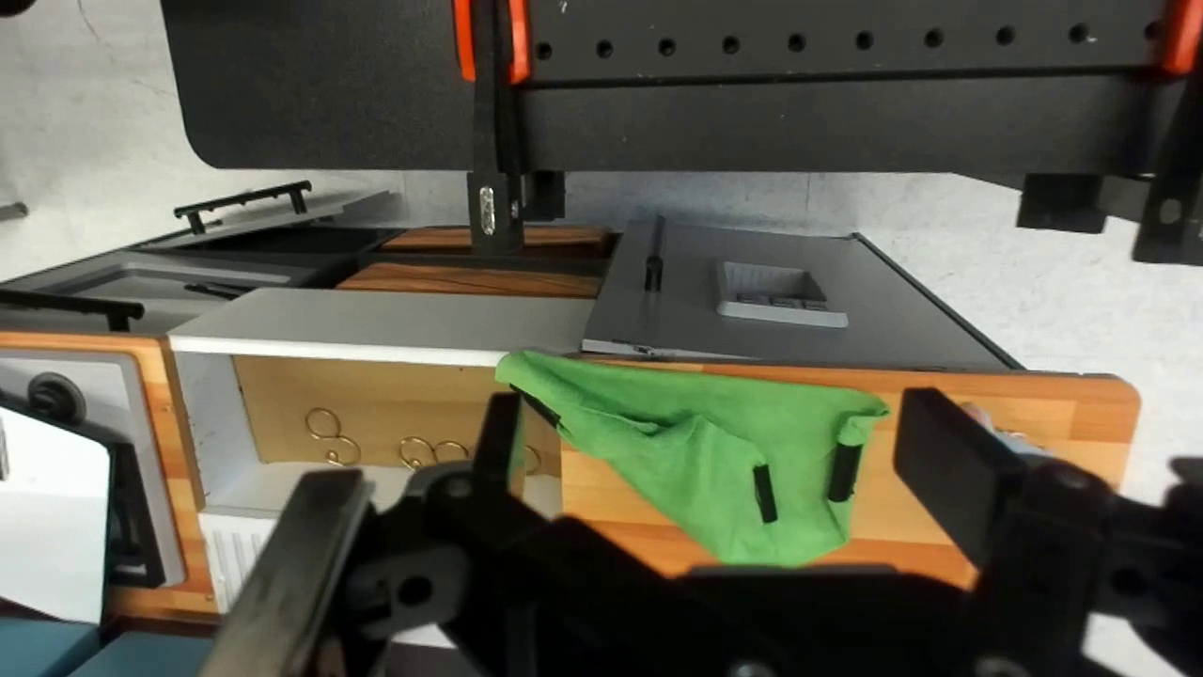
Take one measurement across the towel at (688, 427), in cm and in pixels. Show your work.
Real size ≈ 11.0 cm
Edge pixels: (677, 524), (695, 372)
Size in the image = √((695 − 677)² + (524 − 372)²) = 153 px
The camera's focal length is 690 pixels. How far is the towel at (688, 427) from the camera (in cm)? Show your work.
Distance from the camera = focal length × real size ÷ size in the image = 690 × 11.0 ÷ 153 = 49.6 cm
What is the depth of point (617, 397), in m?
0.508
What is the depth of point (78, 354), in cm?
57.2
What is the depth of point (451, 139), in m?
0.319
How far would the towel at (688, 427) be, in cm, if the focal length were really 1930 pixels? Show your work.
Distance from the camera = focal length × real size ÷ size in the image = 1930 × 11.0 ÷ 153 = 138.8 cm
